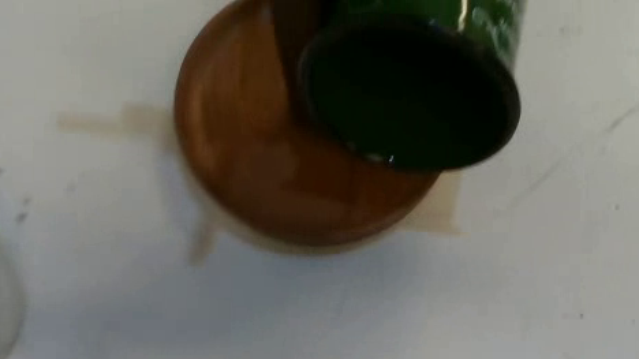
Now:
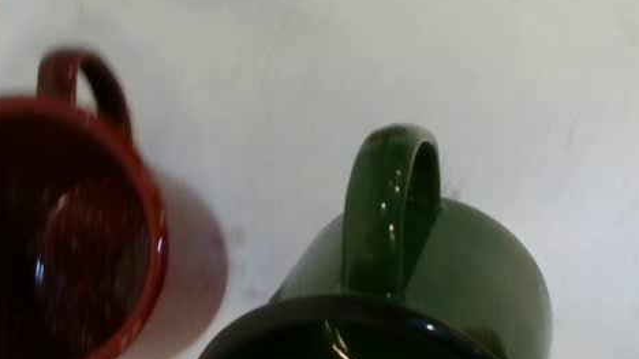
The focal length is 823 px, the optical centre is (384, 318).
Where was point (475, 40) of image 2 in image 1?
out of view
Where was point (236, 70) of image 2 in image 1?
out of view
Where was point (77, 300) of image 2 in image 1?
out of view
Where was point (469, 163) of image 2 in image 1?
out of view
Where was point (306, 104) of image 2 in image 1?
out of view
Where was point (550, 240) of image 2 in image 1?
out of view
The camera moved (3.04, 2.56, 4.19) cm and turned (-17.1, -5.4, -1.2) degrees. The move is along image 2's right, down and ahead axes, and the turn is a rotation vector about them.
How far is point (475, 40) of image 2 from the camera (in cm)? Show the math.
In image 1: out of view, so can't triangulate
Depth ≈ 34.3 cm
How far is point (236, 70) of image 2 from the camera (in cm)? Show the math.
In image 1: out of view, so can't triangulate
Depth ≈ 35.4 cm
